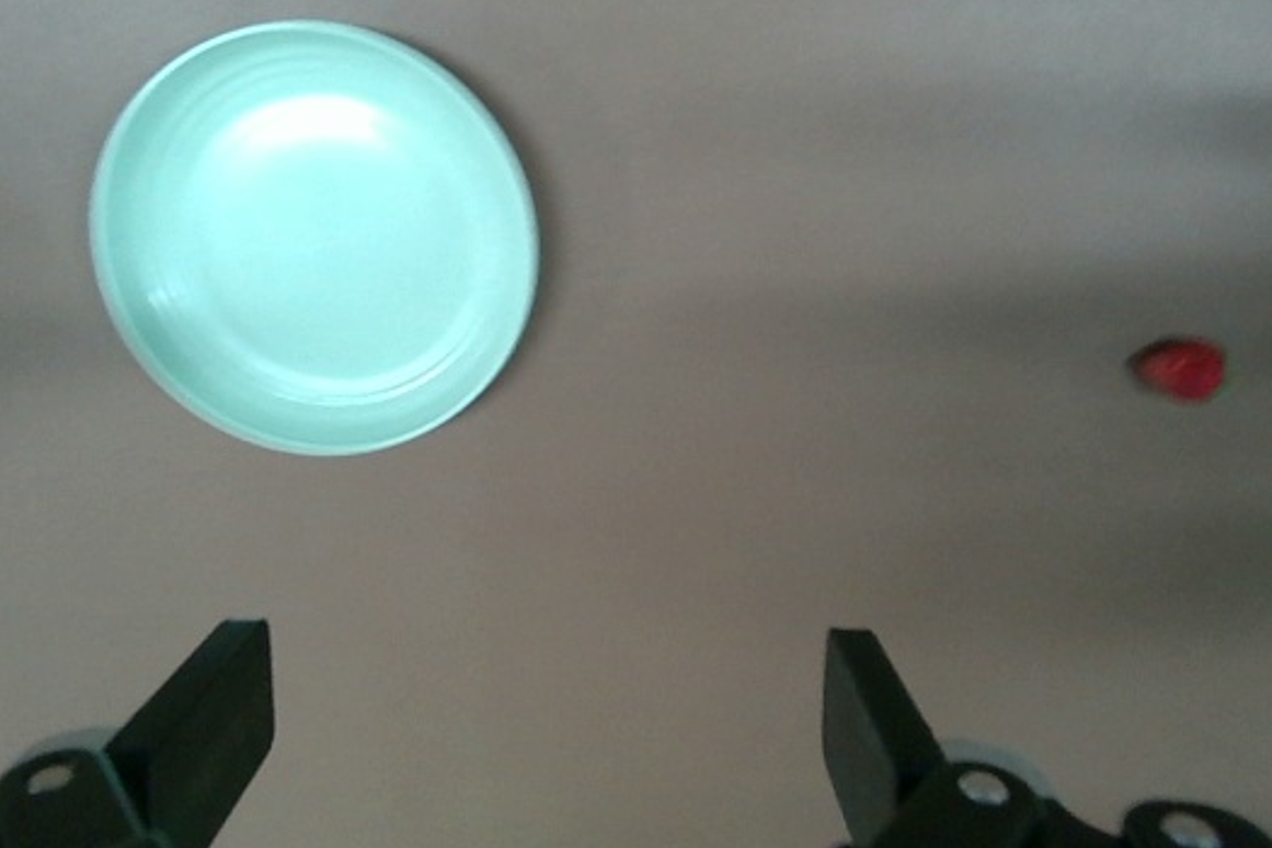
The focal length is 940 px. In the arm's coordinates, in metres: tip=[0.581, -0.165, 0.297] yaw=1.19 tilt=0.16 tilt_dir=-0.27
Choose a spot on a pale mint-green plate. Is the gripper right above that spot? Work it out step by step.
Pale mint-green plate: pixel (313, 219)
Where the gripper would land: (575, 299)
Error right in the picture ≈ -0.123 m
Error up in the picture ≈ 0.042 m
Picture right, in the arm's axes = (cos(yaw), sin(yaw)) = (cos(1.19), sin(1.19)) = (0.372, 0.928)
Picture up, in the arm's axes = (-sin(yaw), cos(yaw)) = (-0.928, 0.372)
Move = error right × picture right + error up × picture up = -0.123 × (0.372, 0.928) + 0.042 × (-0.928, 0.372) = (-0.085, -0.099) m
New position = tip + move = (0.581, -0.165) + (-0.085, -0.099) = (0.496, -0.264) m
Distance to move = √((-0.085)² + (-0.099)²) = 0.130 m
Lined up (within 0.02 m)? 0.130 ≥ 0.02, so no
